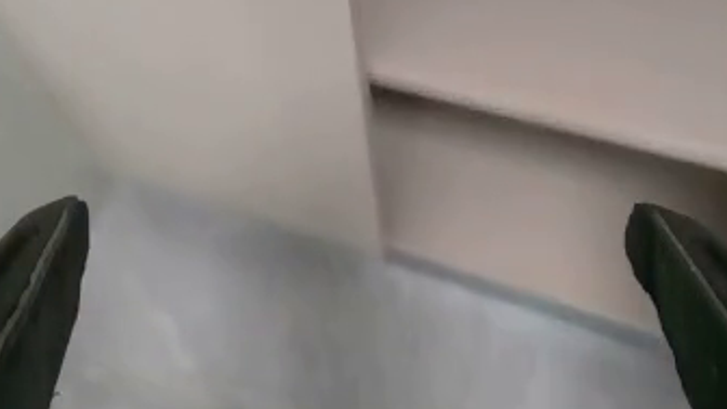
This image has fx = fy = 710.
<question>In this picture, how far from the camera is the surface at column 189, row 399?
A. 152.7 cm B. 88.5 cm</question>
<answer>B.</answer>
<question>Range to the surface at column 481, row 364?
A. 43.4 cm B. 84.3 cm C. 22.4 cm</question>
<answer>B.</answer>
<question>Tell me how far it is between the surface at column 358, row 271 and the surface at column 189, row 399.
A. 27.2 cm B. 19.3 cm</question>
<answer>A.</answer>
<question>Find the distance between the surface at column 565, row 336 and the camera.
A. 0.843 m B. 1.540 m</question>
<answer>A.</answer>
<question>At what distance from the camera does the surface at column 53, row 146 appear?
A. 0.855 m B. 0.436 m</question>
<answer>A.</answer>
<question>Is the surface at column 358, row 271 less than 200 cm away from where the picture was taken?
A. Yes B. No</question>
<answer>A.</answer>
